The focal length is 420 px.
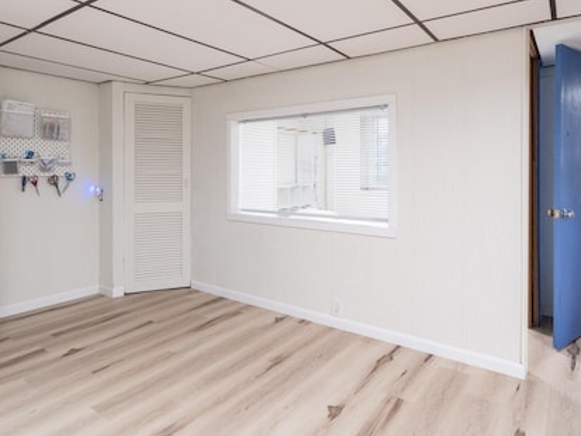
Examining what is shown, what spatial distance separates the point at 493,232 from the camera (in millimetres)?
2774

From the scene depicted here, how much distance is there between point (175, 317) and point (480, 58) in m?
3.16

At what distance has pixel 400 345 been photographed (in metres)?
3.22

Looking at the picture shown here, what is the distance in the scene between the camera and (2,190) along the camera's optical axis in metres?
3.76

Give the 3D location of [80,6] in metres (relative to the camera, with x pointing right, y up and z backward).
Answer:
(-1.14, 1.15, -2.27)

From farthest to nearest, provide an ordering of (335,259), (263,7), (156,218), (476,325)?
(156,218) > (335,259) > (476,325) > (263,7)

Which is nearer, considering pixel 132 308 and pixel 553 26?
pixel 553 26

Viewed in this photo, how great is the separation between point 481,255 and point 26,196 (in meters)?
3.89

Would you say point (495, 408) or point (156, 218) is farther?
point (156, 218)

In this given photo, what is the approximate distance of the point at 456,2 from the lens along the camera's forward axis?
218 cm

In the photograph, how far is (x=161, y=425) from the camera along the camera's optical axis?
224cm

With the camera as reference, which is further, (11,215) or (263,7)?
(11,215)

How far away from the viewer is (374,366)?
9.51ft

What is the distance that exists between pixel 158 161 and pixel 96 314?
1.62m

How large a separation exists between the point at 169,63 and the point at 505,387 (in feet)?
11.1

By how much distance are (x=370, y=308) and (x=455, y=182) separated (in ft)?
3.89

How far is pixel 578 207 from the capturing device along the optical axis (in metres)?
3.12

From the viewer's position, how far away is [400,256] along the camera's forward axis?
3195 mm

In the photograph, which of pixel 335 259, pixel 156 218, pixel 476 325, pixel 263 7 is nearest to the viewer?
pixel 263 7

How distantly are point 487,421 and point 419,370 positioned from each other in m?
0.60

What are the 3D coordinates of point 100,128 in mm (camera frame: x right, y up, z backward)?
(-1961, 924, -4364)

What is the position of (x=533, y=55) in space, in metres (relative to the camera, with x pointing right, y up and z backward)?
(1.91, 1.27, -3.28)

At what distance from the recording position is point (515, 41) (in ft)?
8.56
